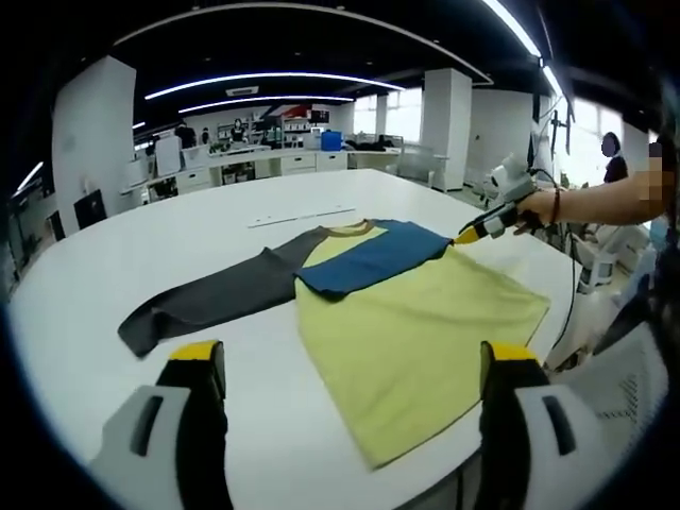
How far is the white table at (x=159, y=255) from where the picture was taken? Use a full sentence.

The white table at (x=159, y=255) has a depth from the camera of 36.8 cm.

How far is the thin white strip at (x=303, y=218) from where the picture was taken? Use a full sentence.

The thin white strip at (x=303, y=218) has a depth from the camera of 55.4 cm.

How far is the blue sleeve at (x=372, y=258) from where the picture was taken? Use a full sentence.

The blue sleeve at (x=372, y=258) has a depth from the camera of 38.1 cm.

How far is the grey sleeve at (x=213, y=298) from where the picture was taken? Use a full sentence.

The grey sleeve at (x=213, y=298) has a depth from the camera of 27.7 cm.

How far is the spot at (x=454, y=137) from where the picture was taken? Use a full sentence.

The spot at (x=454, y=137) has a depth from the camera of 376.1 cm.

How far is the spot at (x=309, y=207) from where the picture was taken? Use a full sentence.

The spot at (x=309, y=207) has a depth from the camera of 62.1 cm.

